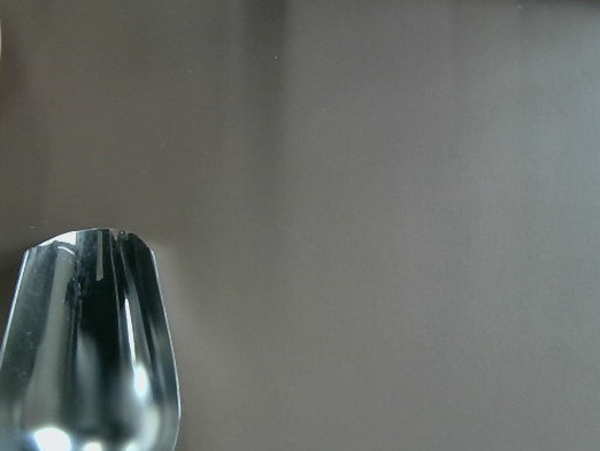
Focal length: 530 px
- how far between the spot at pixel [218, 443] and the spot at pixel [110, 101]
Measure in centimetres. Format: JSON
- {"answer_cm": 20.7}
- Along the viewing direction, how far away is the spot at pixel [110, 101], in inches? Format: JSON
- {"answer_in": 11.9}
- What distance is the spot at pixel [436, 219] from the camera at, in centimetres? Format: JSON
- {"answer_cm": 31.6}
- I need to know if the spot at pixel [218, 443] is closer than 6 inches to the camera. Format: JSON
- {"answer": false}
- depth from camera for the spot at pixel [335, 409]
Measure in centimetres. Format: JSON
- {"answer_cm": 31.1}
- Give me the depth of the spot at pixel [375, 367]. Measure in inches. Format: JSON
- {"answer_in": 12.3}
